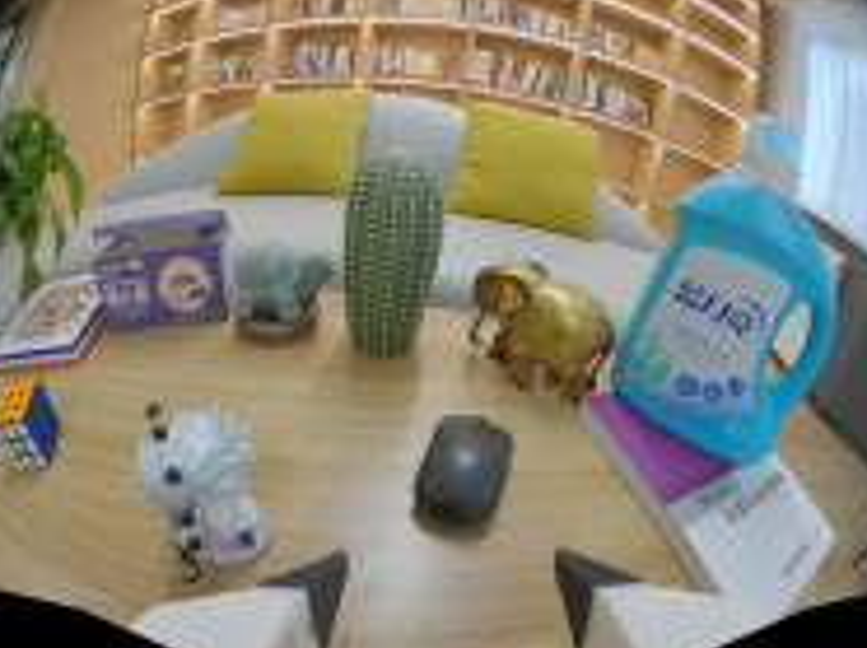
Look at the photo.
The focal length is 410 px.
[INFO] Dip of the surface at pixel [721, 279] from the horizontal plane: 88°
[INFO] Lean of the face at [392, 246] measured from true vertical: 4°
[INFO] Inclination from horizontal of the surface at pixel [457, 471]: 8°
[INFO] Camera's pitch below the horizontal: 31°
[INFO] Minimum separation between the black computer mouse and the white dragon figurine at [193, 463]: 3.4 in
